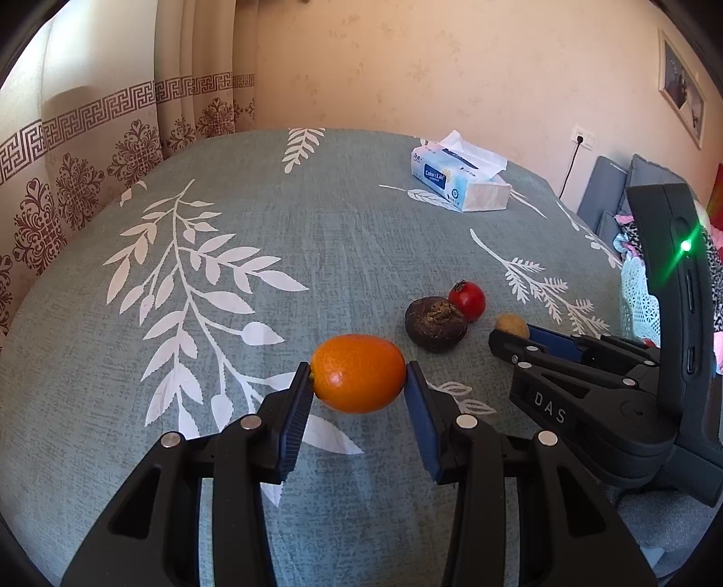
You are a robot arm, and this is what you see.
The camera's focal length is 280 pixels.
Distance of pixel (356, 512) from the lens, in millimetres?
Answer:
105 millimetres
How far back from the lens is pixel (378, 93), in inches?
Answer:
33.3 inches
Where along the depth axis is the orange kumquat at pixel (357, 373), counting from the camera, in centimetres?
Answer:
10.3 centimetres
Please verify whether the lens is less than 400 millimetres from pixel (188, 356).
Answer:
yes
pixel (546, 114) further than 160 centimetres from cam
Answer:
no
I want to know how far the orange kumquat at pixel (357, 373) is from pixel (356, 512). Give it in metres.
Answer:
0.074 metres
